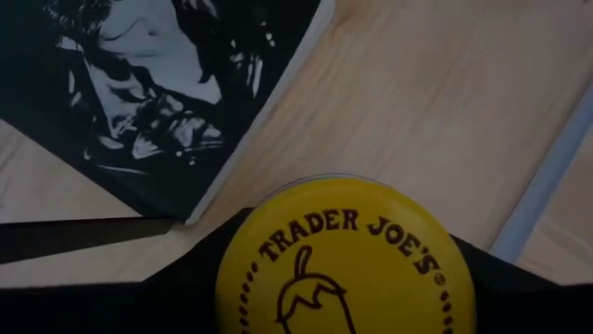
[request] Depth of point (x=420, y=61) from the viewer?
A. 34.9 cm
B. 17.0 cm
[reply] B
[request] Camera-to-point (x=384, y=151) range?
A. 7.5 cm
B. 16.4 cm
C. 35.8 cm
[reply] B
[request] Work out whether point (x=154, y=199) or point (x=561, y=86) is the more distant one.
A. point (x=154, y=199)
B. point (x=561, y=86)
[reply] B
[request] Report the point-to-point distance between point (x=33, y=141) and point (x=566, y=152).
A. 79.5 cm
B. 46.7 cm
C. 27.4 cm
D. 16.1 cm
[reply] C
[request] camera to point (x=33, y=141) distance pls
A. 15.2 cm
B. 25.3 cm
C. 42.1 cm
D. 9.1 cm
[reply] A
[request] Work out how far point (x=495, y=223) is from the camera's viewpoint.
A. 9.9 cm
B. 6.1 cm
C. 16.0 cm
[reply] C
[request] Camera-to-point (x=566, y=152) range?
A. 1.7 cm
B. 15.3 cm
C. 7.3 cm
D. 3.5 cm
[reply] B
